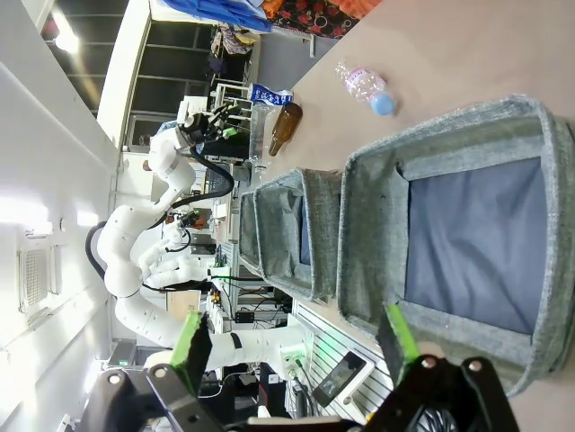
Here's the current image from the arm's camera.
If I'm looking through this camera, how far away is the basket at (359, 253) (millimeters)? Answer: 427 millimeters
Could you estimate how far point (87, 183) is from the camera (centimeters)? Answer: 403.5 centimeters
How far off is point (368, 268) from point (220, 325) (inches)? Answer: 89.3 inches
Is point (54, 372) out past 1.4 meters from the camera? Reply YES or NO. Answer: YES
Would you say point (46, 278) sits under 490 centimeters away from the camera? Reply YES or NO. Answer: YES
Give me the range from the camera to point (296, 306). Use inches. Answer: 45.1 inches
